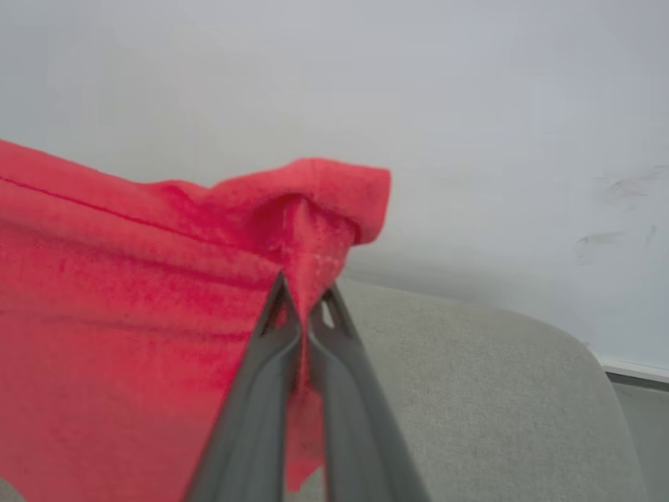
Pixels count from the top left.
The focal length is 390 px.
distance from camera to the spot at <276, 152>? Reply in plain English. From the viewpoint of this photo, the spot at <276, 152> is 48.8 cm away.
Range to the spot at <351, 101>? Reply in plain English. As far as I can tell, the spot at <351, 101> is 43.5 cm from the camera.
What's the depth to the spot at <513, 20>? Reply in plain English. Seen from the camera, the spot at <513, 20> lies at a depth of 36.8 cm.
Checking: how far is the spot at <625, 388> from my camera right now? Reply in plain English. Along the camera's viewing axis, the spot at <625, 388> is 69.3 cm out.
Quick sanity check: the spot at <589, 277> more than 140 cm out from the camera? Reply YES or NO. NO
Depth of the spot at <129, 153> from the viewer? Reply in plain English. The spot at <129, 153> is at a depth of 50.4 cm.
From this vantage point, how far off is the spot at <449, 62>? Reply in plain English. Looking through the camera, the spot at <449, 62> is about 39.9 cm away.
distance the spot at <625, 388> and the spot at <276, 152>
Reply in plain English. In the real scene, the spot at <625, 388> and the spot at <276, 152> are separated by 71.4 cm, point to point.
